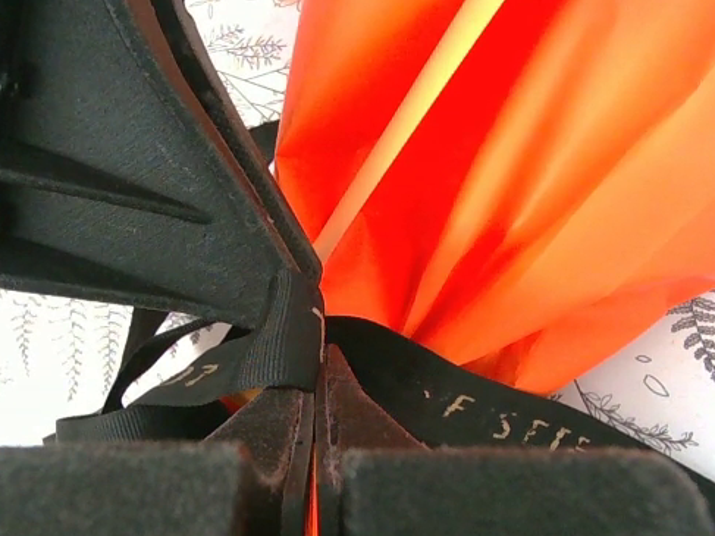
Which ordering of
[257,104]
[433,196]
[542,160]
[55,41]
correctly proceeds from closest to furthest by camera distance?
[55,41], [542,160], [433,196], [257,104]

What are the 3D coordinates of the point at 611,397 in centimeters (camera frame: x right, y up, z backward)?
(8.4, -4.3, -19.4)

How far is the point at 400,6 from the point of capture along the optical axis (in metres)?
0.17

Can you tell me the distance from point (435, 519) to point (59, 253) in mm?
118

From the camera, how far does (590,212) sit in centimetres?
15.2

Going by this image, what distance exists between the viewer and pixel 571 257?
154mm

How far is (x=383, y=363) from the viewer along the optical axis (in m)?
0.16

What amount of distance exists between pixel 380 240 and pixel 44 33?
113 mm

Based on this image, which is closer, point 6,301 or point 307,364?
point 307,364

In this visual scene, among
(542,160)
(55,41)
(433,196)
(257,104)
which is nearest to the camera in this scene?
(55,41)

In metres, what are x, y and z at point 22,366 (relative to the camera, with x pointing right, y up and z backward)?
(-0.163, -0.048, -0.270)

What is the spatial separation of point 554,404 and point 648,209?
0.06m

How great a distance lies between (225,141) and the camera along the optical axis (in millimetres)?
128

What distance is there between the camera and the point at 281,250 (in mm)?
129

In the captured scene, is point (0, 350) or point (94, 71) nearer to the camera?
point (94, 71)

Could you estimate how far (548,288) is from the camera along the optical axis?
0.511 feet

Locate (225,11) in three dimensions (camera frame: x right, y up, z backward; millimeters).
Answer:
(-67, 130, -291)

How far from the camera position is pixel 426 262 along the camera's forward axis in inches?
7.20

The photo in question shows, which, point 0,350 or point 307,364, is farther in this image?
point 0,350

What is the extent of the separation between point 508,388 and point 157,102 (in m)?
0.12

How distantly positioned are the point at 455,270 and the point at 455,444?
0.05 meters

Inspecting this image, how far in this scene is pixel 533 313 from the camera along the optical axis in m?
0.16

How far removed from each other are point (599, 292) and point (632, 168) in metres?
0.03
